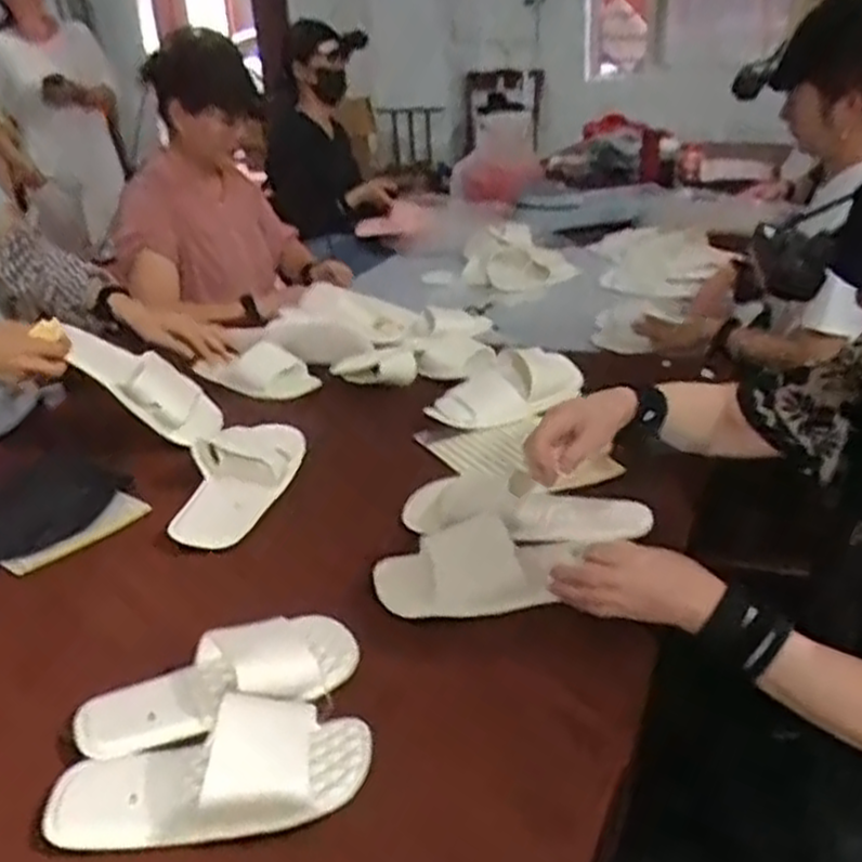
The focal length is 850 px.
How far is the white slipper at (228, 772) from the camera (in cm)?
64.8
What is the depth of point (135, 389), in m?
1.166
